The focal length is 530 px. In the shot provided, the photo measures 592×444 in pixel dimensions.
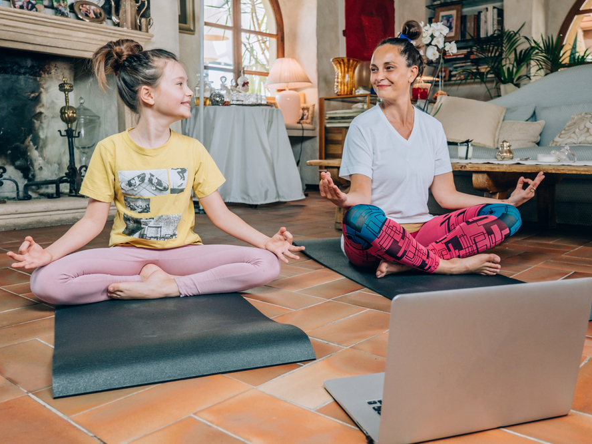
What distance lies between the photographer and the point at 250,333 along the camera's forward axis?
1228 mm

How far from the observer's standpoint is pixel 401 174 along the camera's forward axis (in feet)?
6.00

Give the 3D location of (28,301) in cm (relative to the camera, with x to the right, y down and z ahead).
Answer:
(-82, 24, 164)

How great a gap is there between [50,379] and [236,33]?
4711 mm

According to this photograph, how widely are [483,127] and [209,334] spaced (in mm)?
3008

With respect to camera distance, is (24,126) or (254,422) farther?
(24,126)

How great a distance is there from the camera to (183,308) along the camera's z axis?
1.45 meters

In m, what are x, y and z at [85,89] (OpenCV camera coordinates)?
(-1.47, -0.93, 3.74)

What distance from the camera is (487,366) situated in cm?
76

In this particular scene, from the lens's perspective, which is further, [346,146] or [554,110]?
[554,110]

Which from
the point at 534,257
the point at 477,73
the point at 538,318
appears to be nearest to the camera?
the point at 538,318

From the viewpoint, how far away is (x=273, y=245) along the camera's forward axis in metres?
1.53

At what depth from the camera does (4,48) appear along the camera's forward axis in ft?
10.8

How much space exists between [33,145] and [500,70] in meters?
3.86

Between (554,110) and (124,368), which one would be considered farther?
(554,110)

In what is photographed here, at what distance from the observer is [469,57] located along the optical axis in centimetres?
550

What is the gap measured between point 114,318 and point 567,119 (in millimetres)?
3272

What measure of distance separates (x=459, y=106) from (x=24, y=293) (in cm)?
314

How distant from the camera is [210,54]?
5.01 metres

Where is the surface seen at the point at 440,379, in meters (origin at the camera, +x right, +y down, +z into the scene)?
(0.21, 0.22, 0.75)

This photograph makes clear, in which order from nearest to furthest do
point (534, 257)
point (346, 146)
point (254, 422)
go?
point (254, 422) < point (346, 146) < point (534, 257)

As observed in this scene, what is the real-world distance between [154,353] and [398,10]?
572 centimetres

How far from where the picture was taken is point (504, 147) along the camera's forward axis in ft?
8.76
